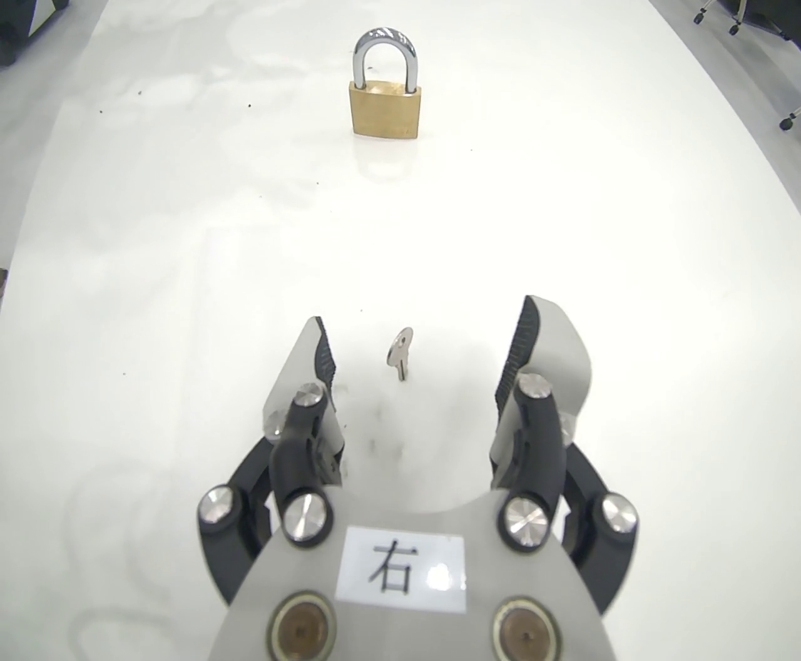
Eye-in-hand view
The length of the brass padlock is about 0.062 m.
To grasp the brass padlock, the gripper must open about 0.040 m.
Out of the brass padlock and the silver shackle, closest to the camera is the silver shackle.
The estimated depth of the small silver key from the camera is 0.150 m.
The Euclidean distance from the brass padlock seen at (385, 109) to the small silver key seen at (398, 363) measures 0.163 m.
